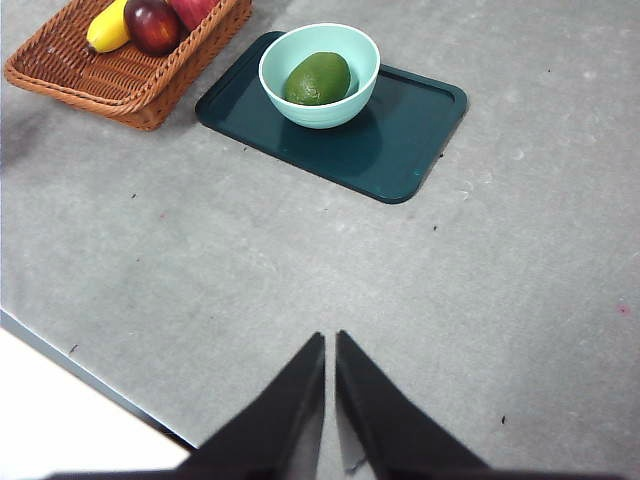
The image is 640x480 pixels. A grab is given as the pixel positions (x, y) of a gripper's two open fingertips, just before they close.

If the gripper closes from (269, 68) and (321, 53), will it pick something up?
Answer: No

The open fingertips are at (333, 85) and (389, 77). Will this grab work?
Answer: Yes

